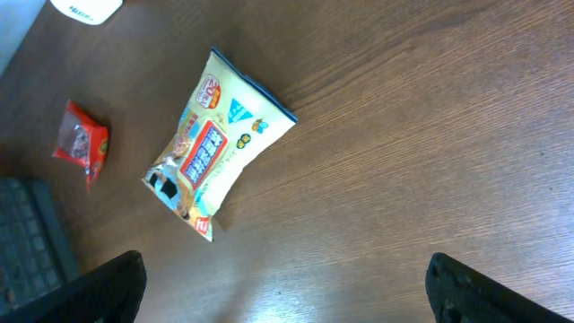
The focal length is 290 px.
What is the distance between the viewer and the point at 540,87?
0.756ft

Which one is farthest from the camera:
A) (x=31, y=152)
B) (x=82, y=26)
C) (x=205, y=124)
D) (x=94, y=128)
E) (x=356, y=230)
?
(x=31, y=152)

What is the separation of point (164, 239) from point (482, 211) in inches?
17.44

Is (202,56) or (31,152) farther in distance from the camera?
(31,152)

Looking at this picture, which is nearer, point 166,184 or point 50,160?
point 166,184

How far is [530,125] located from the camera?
237mm

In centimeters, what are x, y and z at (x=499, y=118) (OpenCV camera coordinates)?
(18.3, -3.6, 24.6)

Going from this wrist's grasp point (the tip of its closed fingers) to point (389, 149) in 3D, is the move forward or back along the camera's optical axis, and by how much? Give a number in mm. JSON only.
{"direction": "forward", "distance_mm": 197}

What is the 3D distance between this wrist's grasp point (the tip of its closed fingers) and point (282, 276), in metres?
0.30

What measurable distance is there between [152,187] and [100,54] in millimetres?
270

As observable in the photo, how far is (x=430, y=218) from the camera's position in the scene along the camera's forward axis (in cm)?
28.3

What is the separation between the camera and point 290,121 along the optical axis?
0.32m

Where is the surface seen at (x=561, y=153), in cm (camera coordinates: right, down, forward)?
(22.2, -0.6, 23.0)

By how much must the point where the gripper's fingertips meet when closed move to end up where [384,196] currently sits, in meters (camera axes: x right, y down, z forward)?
(0.103, 0.003, 0.206)

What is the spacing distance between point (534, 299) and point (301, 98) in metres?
0.29

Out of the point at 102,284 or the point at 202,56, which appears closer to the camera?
the point at 102,284

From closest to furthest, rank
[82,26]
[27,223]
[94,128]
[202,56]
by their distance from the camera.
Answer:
1. [202,56]
2. [94,128]
3. [82,26]
4. [27,223]

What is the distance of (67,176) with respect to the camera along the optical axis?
60.1 centimetres

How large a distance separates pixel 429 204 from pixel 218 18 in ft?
1.07

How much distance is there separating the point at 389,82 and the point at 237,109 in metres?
0.17

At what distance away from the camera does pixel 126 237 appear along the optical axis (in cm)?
53.1

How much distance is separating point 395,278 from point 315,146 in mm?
165

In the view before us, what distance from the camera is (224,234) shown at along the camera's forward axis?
41.3 cm

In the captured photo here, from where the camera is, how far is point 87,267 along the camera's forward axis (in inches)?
24.23

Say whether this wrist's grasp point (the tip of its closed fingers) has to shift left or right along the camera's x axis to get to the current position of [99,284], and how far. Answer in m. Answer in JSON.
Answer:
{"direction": "left", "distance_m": 0.047}

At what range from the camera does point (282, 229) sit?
0.36 m

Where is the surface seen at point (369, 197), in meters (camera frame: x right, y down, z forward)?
(0.090, 0.039, 0.308)
